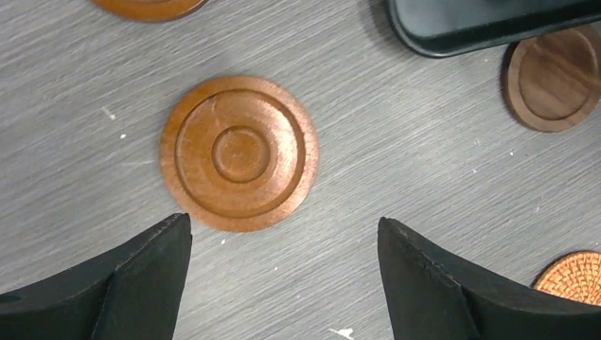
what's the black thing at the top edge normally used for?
Holding or carrying items
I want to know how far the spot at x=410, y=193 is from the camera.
12.7 inches.
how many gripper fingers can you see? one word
Two
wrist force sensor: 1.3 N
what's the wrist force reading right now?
1.3 N
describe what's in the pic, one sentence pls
A gripper is over a worn grey wood-look surface with several round brown discs and part of a black tray at the top right.
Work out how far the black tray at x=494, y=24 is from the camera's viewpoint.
12.1 inches.
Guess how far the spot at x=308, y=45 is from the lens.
11.3 inches.
